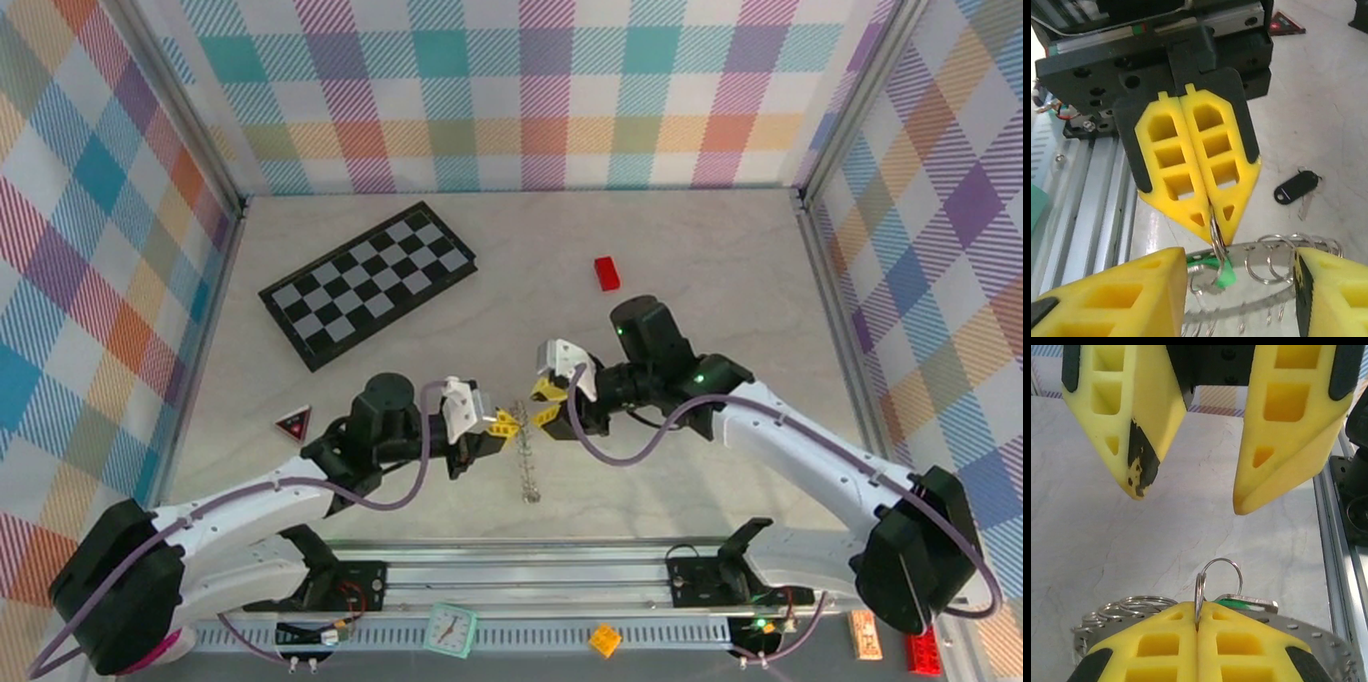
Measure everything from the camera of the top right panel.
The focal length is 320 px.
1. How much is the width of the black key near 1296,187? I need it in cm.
2.2 centimeters
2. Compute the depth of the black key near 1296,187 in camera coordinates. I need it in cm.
31.3 centimeters
